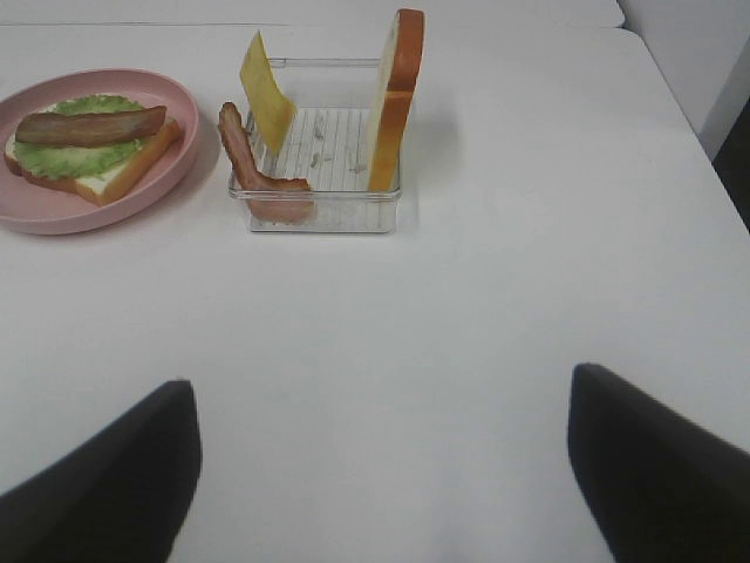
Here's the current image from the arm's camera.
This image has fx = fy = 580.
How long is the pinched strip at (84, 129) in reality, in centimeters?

12.5 centimeters

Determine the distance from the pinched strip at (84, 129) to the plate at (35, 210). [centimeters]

8.3 centimeters

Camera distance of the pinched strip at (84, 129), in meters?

0.519 meters

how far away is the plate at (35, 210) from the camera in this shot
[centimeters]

49.1 centimeters

